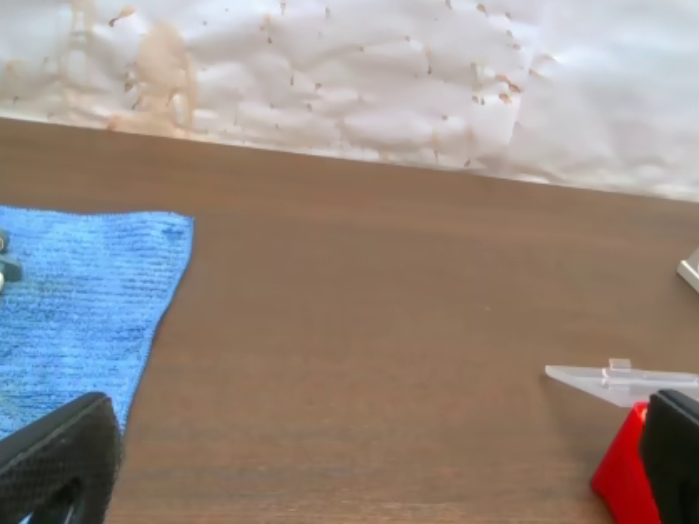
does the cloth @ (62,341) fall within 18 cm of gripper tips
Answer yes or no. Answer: No.
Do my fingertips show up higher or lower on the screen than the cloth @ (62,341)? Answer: Lower.
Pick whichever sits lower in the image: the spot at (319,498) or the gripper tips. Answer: The spot at (319,498).
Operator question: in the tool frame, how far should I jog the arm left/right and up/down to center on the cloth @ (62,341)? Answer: 19.2 cm to the left and 12.8 cm down.
